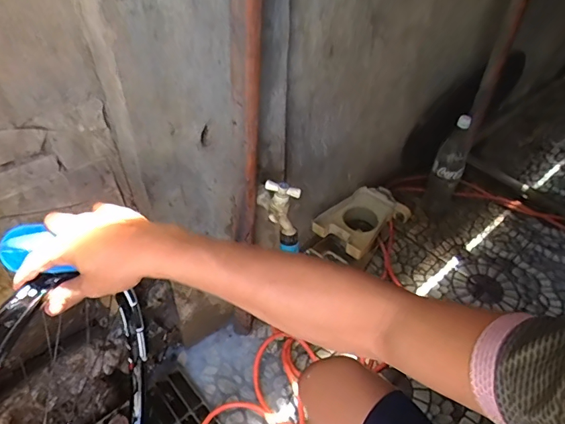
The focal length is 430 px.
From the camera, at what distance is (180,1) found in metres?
0.536

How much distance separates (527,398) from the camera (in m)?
0.268

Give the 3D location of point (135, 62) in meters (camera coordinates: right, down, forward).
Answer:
(-0.183, -0.186, 0.534)

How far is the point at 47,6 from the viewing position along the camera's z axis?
51.4 centimetres

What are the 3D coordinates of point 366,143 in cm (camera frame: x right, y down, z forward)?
(22.6, -18.6, 116.0)

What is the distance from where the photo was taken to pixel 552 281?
44.41 inches

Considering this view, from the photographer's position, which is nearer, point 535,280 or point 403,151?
point 535,280

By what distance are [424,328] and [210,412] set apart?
68.2 centimetres

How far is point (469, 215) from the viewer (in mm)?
1318

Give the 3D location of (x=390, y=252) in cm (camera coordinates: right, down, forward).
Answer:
(31.2, 11.8, 124.3)

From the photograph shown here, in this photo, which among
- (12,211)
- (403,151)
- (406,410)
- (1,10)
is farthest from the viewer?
(403,151)

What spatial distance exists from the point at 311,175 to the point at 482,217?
1.986 feet

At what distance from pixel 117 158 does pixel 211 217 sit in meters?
0.195

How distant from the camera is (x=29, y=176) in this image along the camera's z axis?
0.608m

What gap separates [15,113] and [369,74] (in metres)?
0.759

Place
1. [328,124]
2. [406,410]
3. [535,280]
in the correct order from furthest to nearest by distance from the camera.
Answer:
[535,280] > [328,124] > [406,410]

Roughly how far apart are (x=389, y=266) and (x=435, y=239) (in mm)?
199

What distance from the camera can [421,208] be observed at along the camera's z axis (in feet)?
4.416

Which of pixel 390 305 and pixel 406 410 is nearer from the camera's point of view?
pixel 390 305

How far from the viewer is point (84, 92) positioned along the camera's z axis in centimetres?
59.7

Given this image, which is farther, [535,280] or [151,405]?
[535,280]

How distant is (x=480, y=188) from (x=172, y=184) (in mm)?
1093

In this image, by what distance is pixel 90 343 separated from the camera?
801 mm
